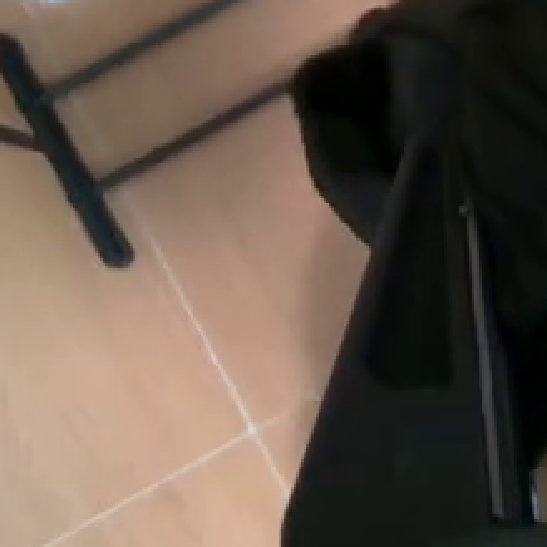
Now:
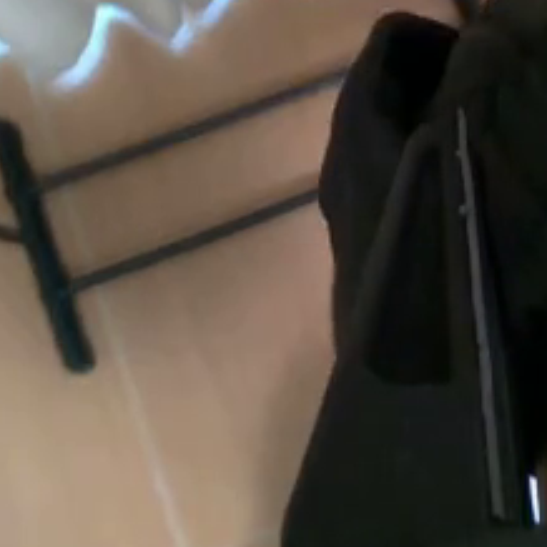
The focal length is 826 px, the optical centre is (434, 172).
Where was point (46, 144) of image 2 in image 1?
[47, 53]
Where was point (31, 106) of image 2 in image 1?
[26, 18]
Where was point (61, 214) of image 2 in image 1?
[74, 119]
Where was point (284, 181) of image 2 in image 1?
[286, 57]
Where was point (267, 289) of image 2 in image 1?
[286, 169]
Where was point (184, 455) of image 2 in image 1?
[231, 332]
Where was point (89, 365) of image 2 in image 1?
[127, 258]
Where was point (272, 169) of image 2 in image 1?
[272, 48]
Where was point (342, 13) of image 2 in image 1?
out of view
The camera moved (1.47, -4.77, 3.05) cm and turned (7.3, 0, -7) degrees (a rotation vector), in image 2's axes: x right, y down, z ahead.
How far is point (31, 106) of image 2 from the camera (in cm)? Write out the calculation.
Match in image 1: (26, 18)
Lens distortion: small
With the camera's turn undone = (26, 18) rotated by (-7.3, 0, 7) degrees = (49, 77)
Parallax in y = 77 − 106 = -29 px
Pixels from centre = 77 − 172 = -95 px
Depth = (focal length × move down − pixels from centre × move ahead) / parallax = (826 × (-4.77) − (-95) × 3.05) / (-29) = (-3940.02 − (-289.75)) / (-29) = -3650.27 / (-29) = 125.9 cm
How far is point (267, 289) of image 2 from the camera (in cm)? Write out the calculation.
Match in image 1: (286, 169)
Lens distortion: small
With the camera's turn undone = (286, 169) rotated by (-7.3, 0, 7) degrees = (280, 256)
Parallax in y = 256 − 289 = -33 px
Pixels from centre = 256 − 172 = 84 px
Depth = (focal length × move down − pixels from centre × move ahead) / parallax = (826 × (-4.77) − 84 × 3.05) / (-33) = (-3940.02 − 256.2) / (-33) = -4196.22 / (-33) = 127.2 cm
